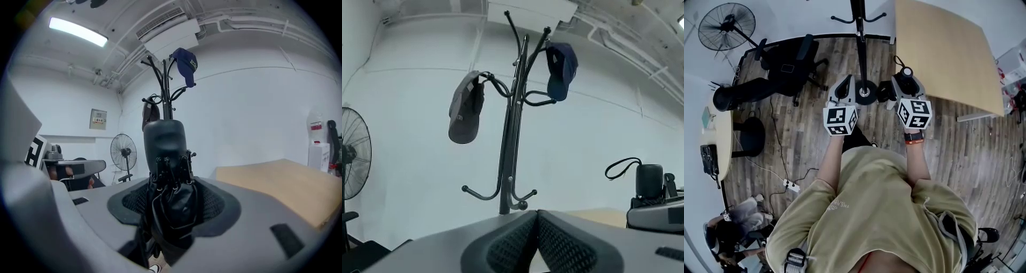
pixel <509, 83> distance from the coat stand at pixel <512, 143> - 1.23 meters
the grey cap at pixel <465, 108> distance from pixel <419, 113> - 1.11 meters
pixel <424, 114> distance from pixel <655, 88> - 4.06 meters
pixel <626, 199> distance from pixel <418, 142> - 2.51 meters
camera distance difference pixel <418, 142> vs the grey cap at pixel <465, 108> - 0.68 meters
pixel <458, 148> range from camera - 1.25 meters
